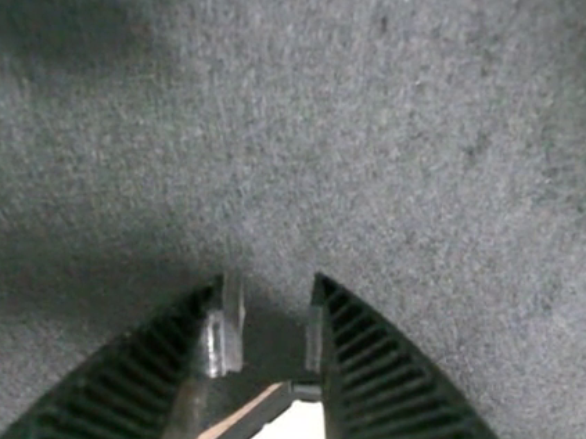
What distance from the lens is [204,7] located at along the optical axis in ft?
0.45

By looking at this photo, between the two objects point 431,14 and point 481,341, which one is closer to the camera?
point 431,14

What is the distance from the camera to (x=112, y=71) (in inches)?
5.72

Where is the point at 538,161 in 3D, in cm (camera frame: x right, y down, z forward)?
(6.4, -1.5, 16.7)

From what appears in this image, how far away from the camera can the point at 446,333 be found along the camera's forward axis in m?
0.20

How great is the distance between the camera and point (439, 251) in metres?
0.18

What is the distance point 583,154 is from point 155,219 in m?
0.11

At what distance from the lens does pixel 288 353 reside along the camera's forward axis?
0.20m

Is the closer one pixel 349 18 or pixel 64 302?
pixel 349 18

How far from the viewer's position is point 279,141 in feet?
0.52

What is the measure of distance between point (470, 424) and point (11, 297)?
0.465 feet

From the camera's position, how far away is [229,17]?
0.14 meters

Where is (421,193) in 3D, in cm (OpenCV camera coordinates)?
(3.5, -0.7, 17.0)

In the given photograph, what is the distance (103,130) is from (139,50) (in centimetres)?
2.3

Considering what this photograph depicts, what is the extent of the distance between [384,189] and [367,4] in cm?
4.9

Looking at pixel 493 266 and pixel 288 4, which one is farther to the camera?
pixel 493 266

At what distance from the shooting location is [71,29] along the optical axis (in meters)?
0.14

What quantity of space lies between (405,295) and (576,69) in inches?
3.07

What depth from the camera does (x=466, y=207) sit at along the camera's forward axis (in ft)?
0.57

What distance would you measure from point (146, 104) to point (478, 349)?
13.0 cm

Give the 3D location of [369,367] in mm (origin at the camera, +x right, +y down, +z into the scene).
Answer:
(12, 23, 100)
